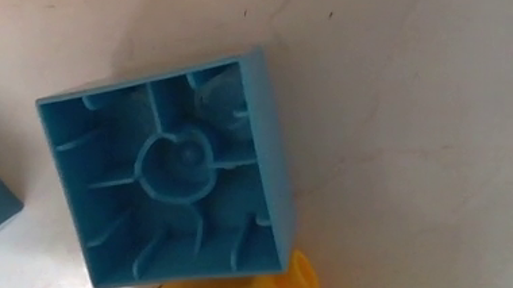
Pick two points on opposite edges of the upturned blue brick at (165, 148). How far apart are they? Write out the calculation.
Physical span ≈ 3.1 cm
Endpoints: (150, 79), (194, 277)
Span in the image = √((194 − 150)² + (277 − 79)²) = 203 px
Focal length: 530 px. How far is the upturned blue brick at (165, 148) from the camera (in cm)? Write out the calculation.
Depth = focal length × physical span ÷ span in the image = 530 × 3.1 ÷ 203 = 8.1 cm
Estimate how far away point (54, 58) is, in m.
0.099
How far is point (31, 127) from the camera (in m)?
0.105
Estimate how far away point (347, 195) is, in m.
0.095
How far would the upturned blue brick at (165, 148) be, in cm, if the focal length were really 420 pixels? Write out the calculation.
Depth = focal length × physical span ÷ span in the image = 420 × 3.1 ÷ 203 = 6.4 cm
